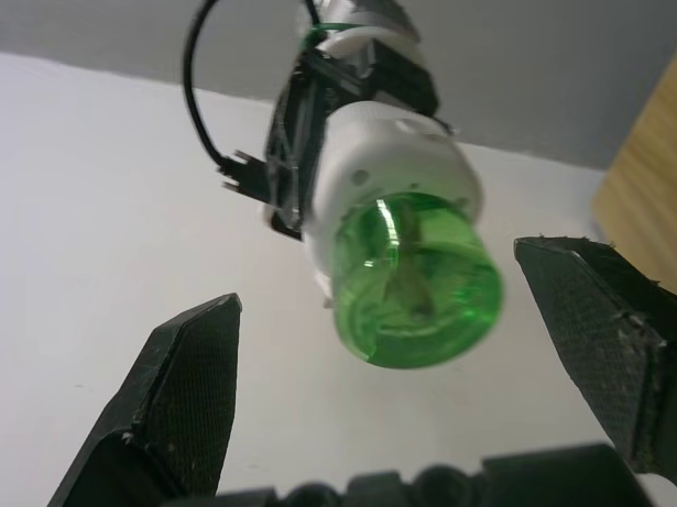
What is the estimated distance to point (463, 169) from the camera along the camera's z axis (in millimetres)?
133

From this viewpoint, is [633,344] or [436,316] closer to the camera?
[633,344]

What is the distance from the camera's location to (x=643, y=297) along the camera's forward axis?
67mm

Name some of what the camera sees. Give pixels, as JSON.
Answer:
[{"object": "bottle", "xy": [418, 280]}]

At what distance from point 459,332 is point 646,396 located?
63 mm

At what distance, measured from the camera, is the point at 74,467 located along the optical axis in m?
0.060

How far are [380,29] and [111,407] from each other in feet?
0.601

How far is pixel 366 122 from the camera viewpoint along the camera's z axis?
13.3 cm

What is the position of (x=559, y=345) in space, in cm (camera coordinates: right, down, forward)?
(4.6, 1.9, 8.9)

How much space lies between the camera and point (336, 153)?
12.9 centimetres

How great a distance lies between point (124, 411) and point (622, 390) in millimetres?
77

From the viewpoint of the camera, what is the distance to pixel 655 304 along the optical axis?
0.216 feet

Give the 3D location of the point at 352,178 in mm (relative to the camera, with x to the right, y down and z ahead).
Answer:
(4, -22, 127)

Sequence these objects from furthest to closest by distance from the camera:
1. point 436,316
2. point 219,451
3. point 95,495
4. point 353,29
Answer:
point 353,29 → point 436,316 → point 219,451 → point 95,495

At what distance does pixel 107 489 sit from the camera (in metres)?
0.061

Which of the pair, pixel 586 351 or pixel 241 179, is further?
pixel 241 179

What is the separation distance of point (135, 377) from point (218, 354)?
0.021 metres

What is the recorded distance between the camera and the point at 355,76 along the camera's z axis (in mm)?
167
